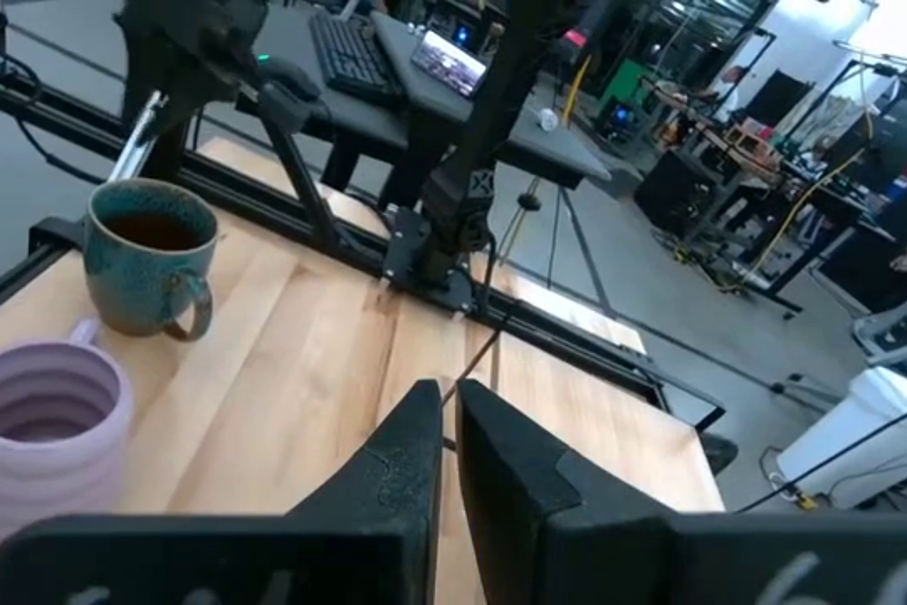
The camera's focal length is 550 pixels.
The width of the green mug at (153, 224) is 9.4 cm.
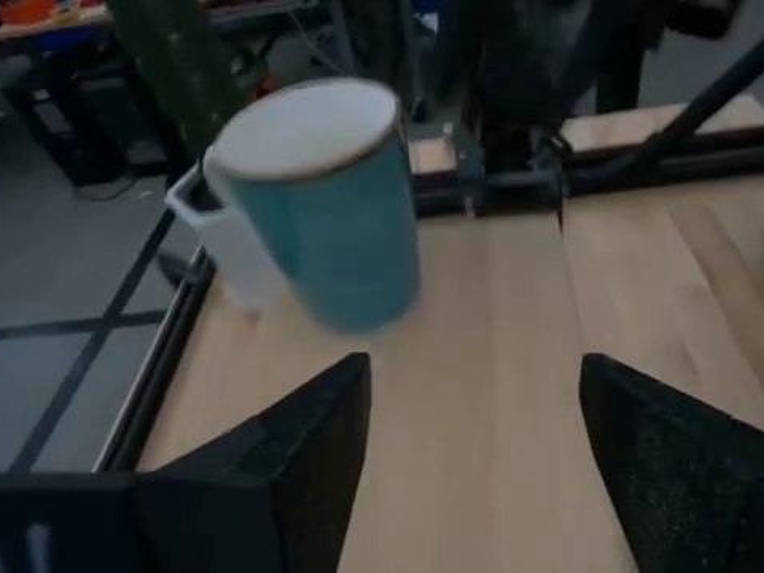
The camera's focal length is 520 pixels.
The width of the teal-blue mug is 8.1 cm.
